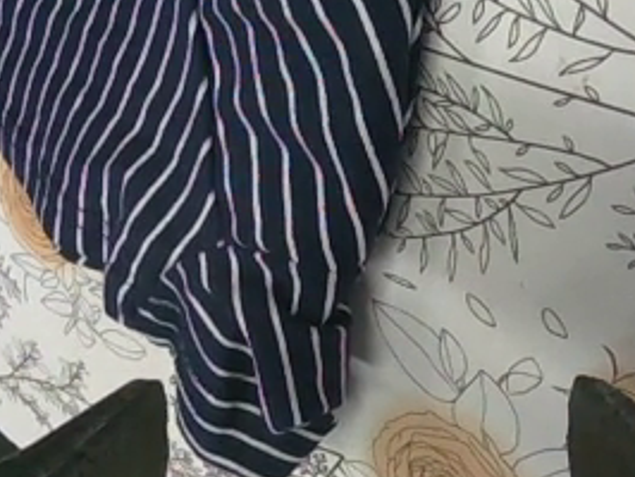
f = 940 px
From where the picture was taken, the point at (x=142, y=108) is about 19.8 cm away.
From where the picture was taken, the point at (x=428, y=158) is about 17.0 cm away.
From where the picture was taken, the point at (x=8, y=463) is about 10.8 cm away.
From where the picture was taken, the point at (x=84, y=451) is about 11.0 cm away.
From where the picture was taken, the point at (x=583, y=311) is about 15.8 cm away.
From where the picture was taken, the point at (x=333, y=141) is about 16.5 cm away.
